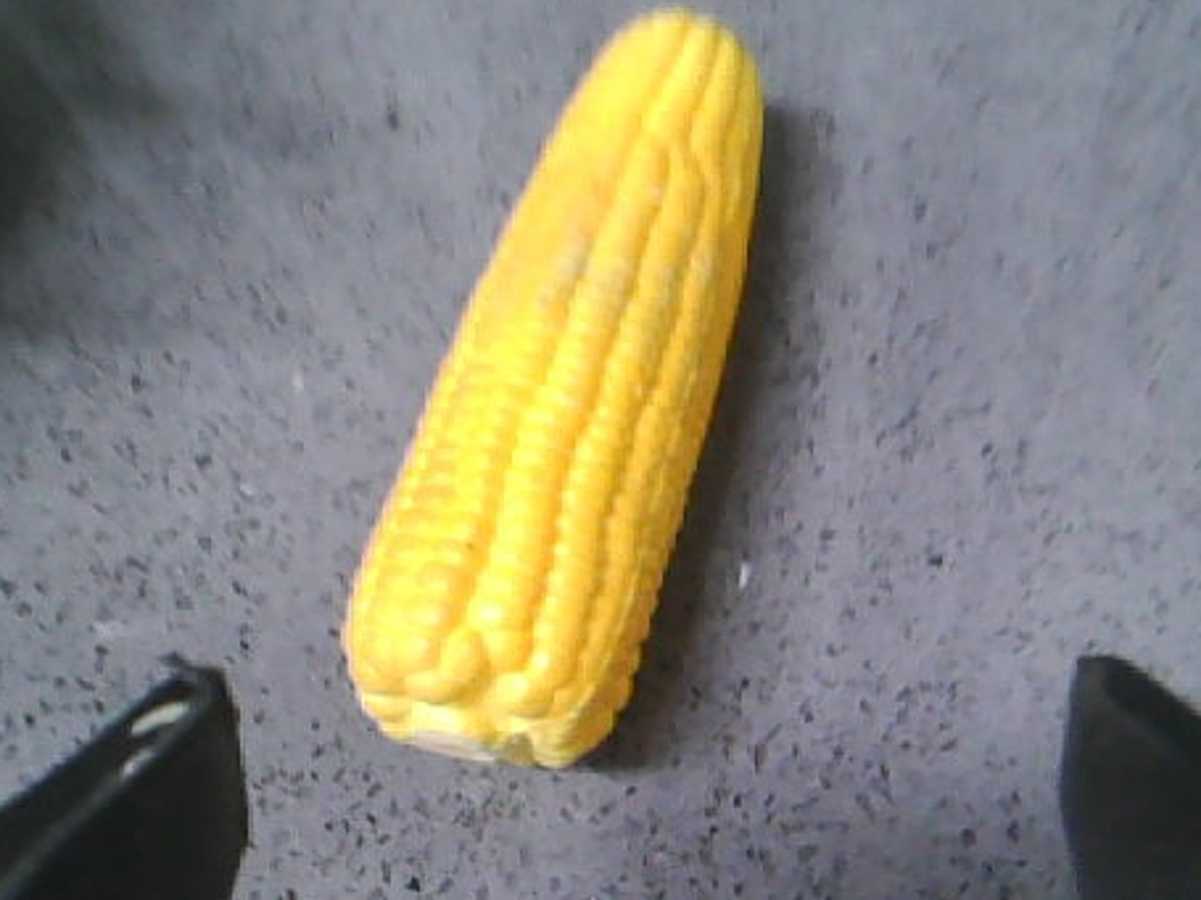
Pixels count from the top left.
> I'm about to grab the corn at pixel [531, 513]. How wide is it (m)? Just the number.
0.046
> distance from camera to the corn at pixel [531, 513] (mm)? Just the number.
200
